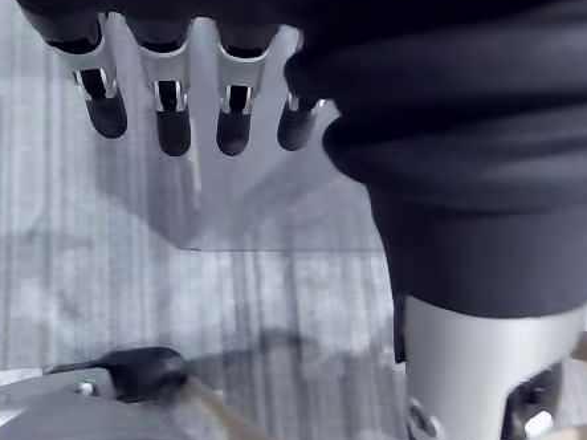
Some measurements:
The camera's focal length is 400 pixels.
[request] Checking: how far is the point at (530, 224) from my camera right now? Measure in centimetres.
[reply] Looks like 6.0 centimetres.
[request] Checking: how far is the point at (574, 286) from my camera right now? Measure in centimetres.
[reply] Looks like 6.8 centimetres.
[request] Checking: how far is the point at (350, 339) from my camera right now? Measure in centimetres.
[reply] Looks like 66.1 centimetres.
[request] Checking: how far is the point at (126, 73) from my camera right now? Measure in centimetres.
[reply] Looks like 59.3 centimetres.
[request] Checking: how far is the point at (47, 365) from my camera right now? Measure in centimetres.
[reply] Looks like 49.4 centimetres.
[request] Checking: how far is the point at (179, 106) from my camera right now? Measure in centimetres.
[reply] Looks like 14.5 centimetres.
